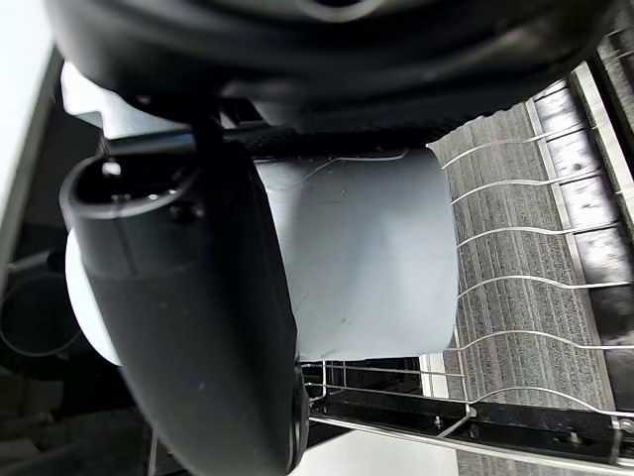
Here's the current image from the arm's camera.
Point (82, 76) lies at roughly 4.6 centimetres from the camera.
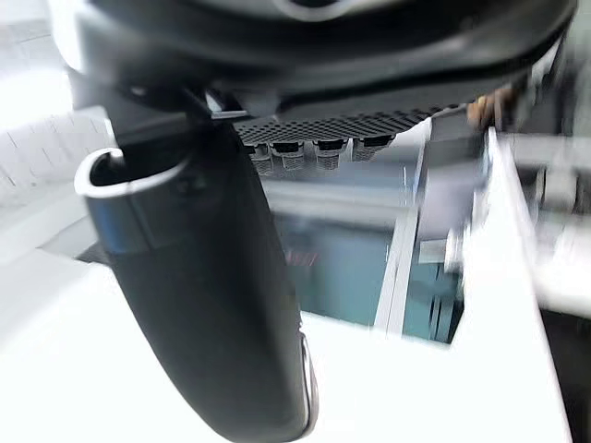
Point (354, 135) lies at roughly 8.6 centimetres from the camera.
